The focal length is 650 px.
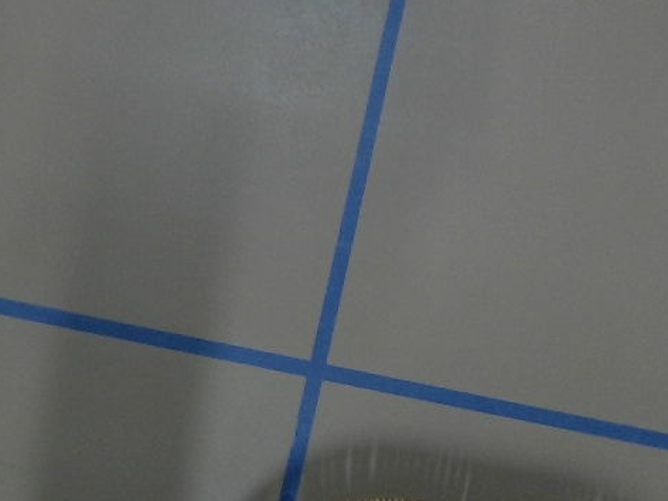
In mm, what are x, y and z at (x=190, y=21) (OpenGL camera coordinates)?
(-90, 143, -401)

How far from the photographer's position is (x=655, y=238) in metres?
0.426

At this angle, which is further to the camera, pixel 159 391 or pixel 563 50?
pixel 563 50

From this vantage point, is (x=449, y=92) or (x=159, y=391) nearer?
(x=159, y=391)

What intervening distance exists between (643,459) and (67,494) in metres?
0.348

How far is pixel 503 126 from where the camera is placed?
0.419 m

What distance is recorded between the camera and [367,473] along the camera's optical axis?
397 mm

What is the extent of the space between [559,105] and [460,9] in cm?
8.9

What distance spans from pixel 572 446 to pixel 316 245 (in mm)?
199

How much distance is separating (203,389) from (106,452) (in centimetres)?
6.6

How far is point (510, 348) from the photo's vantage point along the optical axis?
411 millimetres

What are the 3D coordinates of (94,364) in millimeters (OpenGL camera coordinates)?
(-142, -68, -383)

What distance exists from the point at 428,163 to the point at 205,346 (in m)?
0.177

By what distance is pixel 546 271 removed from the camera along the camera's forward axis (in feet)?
1.367

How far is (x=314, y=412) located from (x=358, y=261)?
0.312ft

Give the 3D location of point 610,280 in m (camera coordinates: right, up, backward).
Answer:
(0.174, -0.019, -0.421)

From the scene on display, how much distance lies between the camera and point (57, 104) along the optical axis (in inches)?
15.33

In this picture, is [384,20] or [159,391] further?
[384,20]

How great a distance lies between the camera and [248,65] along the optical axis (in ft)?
1.324

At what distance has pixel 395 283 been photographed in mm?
406

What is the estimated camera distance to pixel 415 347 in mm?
405
